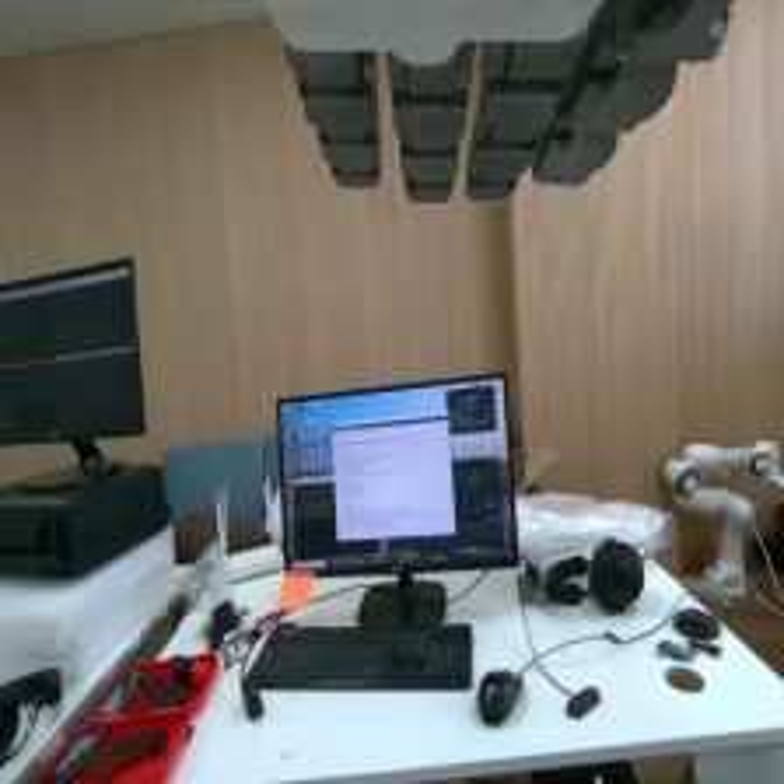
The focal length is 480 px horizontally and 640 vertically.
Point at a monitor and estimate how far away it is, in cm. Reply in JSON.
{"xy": [418, 477], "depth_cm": 109.4}
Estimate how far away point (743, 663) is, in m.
0.845
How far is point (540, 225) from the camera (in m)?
2.560
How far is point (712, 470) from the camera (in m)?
2.462
